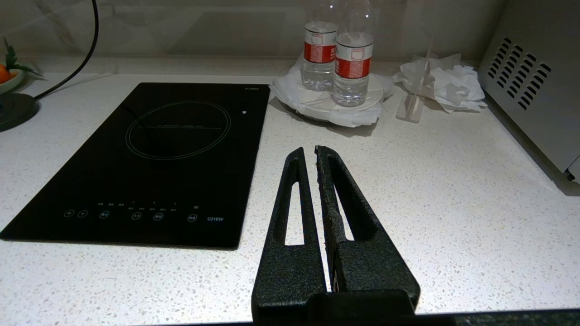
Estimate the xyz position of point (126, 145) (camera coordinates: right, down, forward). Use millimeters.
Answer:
(-293, -33, 516)

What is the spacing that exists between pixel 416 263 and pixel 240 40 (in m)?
0.59

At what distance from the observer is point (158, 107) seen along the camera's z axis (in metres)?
0.61

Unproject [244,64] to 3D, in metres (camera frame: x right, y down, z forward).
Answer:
(-0.116, -0.244, 0.713)

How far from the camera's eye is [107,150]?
50.8 cm

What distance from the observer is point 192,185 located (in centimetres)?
44.5

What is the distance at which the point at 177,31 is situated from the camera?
67.8 centimetres

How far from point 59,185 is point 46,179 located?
0.04m

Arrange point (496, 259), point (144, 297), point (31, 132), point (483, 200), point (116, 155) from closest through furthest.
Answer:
point (144, 297), point (496, 259), point (483, 200), point (116, 155), point (31, 132)

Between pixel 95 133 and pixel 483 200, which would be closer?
pixel 483 200

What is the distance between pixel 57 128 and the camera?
566 mm

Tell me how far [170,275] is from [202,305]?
5.7cm

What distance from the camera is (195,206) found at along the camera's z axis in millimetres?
415

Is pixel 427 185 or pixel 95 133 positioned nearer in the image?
pixel 427 185

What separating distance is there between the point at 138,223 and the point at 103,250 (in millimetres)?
49

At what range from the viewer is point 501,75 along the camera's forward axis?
1.935 ft

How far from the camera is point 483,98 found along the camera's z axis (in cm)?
62.5

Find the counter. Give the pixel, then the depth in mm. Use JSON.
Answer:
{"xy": [431, 180], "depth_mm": 465}
